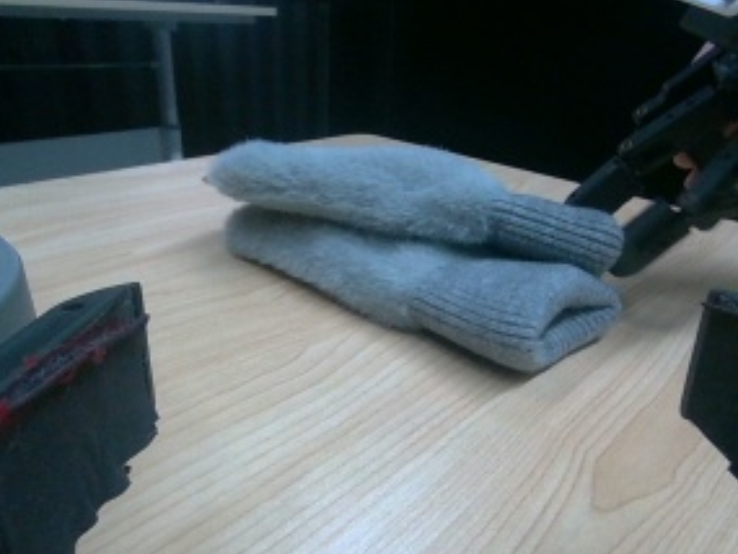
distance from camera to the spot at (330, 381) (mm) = 228
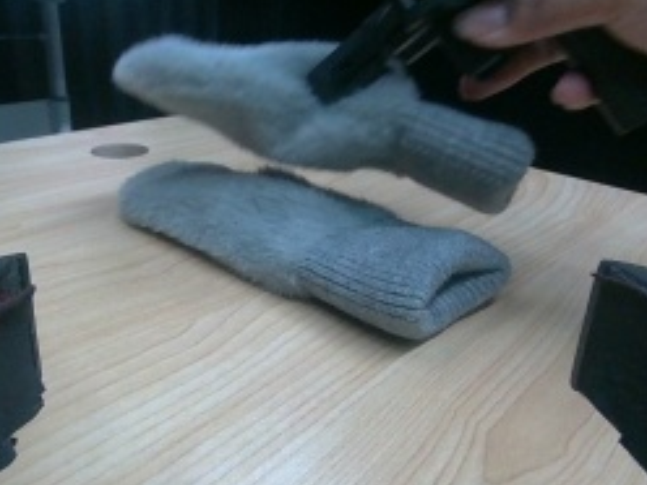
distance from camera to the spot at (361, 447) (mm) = 186
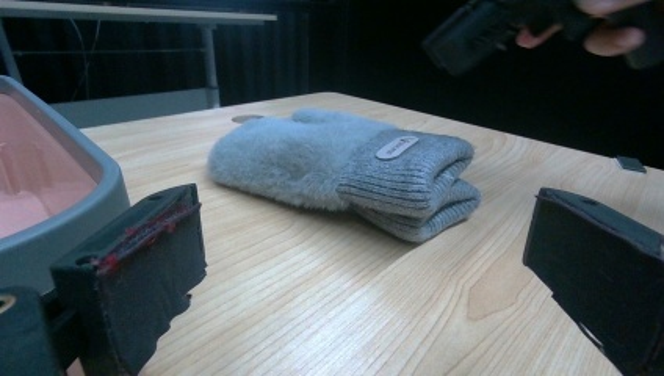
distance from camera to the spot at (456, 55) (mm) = 229
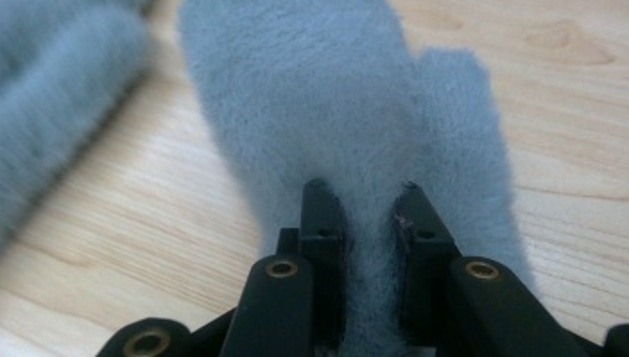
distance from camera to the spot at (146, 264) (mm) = 132
